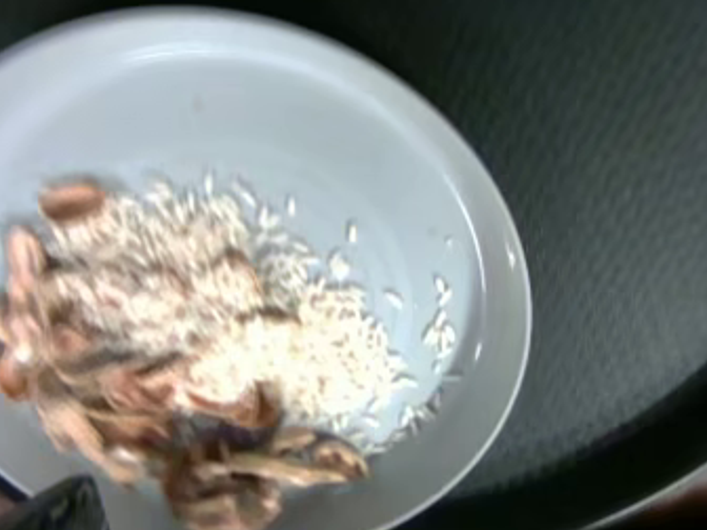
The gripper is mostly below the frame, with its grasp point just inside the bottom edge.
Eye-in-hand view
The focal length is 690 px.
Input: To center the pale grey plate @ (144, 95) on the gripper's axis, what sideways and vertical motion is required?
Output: Move the gripper 3.3 in to the left and 1.3 in up.
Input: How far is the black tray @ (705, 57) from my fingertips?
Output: 6.4 in from the fingertips.
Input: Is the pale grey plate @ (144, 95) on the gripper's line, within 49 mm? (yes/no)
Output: No
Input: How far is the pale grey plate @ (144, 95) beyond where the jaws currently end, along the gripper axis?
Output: 4.7 in from the fingertips.
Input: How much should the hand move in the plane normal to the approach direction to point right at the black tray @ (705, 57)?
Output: In the end effector's frame, pointing the fingers straight at the black tray @ (705, 57) calls for a shift of 3.1 in to the right and 1.6 in up.
